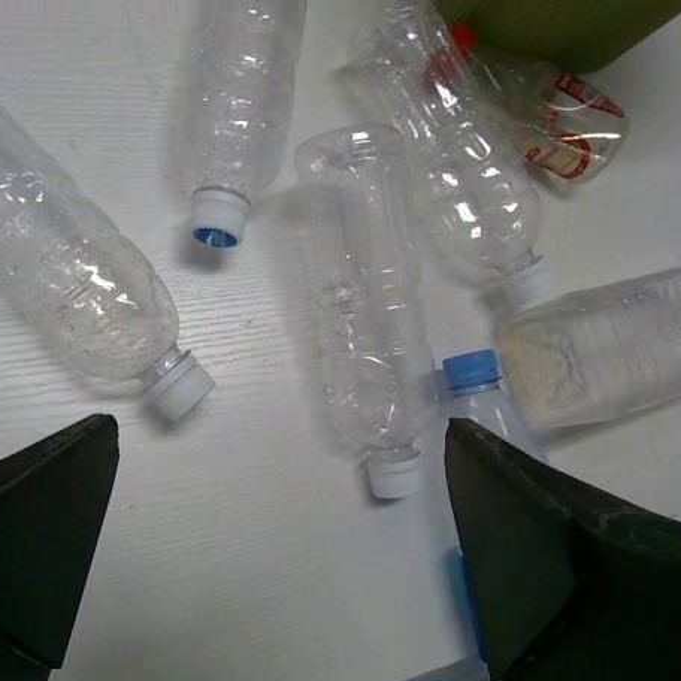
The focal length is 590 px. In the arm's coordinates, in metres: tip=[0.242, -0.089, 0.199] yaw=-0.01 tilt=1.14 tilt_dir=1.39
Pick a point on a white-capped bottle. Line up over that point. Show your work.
White-capped bottle: pixel (236, 118)
Where the gripper would land: (169, 466)
Offset right in the image ≈ 0.016 m
Offset up in the image ≈ 0.184 m
Image right, in the arm's axes = (cos(yaw), sin(yaw)) = (cos(-0.01), sin(-0.01)) = (1.000, -0.010)
Image up, in the arm's axes = (-sin(yaw), cos(yaw)) = (0.010, 1.000)
Move = offset right * image right + offset up * image up = 0.016 * (1.000, -0.010) + 0.184 * (0.010, 1.000) = (0.018, 0.184) m
Goal = tip + move = (0.242, -0.089) + (0.018, 0.184) = (0.260, 0.095) m
Length of the move = sqrt(0.018^2 + 0.184^2) = 0.185 m
Lined up before moving (within 0.02 m)? 0.185 >= 0.02, so no
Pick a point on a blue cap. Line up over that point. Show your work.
Blue cap: pixel (475, 369)
Where the gripper would land: (169, 466)
Offset right in the image ≈ 0.170 m
Offset up in the image ≈ 0.060 m
Image right, in the arm's axes = (cos(yaw), sin(yaw)) = (cos(-0.01), sin(-0.01)) = (1.000, -0.010)
Image up, in the arm's axes = (-sin(yaw), cos(yaw)) = (0.010, 1.000)
Move = offset right * image right + offset up * image up = 0.170 * (1.000, -0.010) + 0.060 * (0.010, 1.000) = (0.171, 0.058) m
Goal = tip + move = (0.242, -0.089) + (0.171, 0.058) = (0.413, -0.031) m
Length of the move = sqrt(0.171^2 + 0.058^2) = 0.181 m
Lined up before moving (within 0.02 m)? 0.181 >= 0.02, so no
